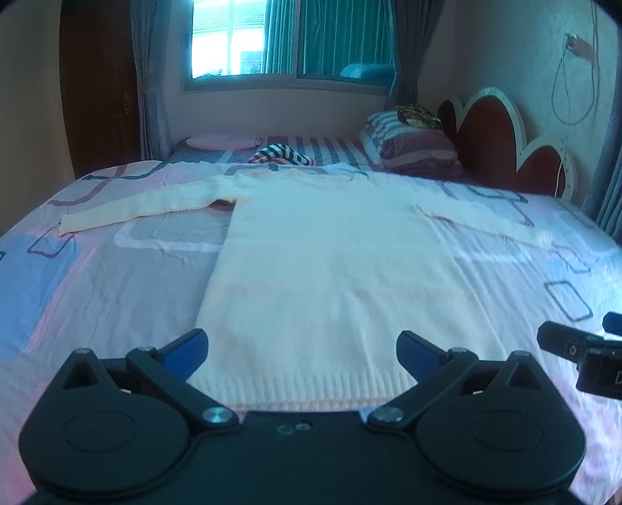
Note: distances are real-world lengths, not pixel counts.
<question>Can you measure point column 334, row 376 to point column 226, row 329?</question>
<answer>About 12.7 cm.</answer>
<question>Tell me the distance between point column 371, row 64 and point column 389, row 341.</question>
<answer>About 234.4 cm.</answer>
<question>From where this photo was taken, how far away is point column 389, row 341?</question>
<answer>About 30.9 cm.</answer>
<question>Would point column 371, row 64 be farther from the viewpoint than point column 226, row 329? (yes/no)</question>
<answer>Yes.</answer>
